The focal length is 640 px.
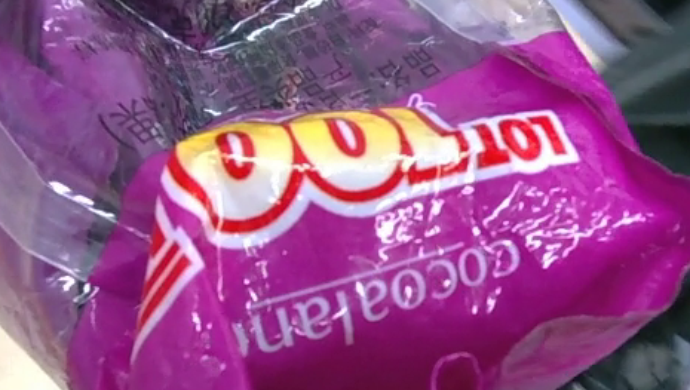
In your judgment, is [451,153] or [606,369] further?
[606,369]

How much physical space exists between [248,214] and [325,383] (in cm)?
1.8

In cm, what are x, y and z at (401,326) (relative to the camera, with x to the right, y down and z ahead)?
(0.6, 1.3, 6.2)

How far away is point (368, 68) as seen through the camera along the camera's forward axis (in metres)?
0.085

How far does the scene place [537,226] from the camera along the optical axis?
0.223 ft

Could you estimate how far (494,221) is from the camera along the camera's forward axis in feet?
0.220

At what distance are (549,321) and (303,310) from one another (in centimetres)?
2.7

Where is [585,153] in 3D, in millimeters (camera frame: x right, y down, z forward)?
(28, -5, 74)

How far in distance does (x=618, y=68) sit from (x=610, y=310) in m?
0.074

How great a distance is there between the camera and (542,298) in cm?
6.6

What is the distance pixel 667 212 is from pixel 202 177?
52mm

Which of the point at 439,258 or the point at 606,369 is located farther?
the point at 606,369

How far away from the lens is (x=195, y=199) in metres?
0.063

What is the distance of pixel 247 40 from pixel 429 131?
0.031 metres

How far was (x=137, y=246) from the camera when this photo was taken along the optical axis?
0.238ft

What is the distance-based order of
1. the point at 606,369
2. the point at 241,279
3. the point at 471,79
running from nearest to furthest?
the point at 241,279
the point at 471,79
the point at 606,369

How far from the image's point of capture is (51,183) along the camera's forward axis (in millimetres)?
79

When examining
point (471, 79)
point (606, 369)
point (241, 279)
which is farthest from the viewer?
point (606, 369)

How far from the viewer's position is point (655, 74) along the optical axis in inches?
4.94

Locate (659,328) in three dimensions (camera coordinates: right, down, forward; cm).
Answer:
(22.0, 9.3, 42.6)

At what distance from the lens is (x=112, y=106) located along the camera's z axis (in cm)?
8.0
